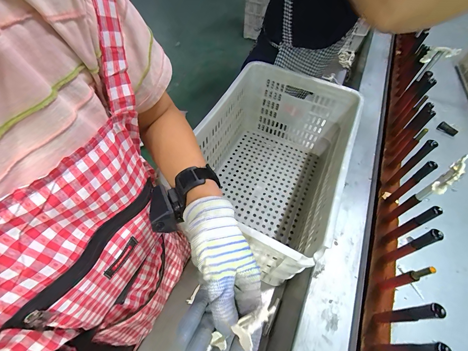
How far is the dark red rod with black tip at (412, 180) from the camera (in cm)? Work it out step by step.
Edges: (386, 202), (435, 162)
Physical size ≈ 13.4 cm
Size in the image = sqrt((435 - 386)^2 + (202 - 162)^2) = 63 px
Focal length ≈ 220 px
Distance from the camera = focal length * physical size / size in the image = 220 * 13.4 / 63 = 46.8 cm
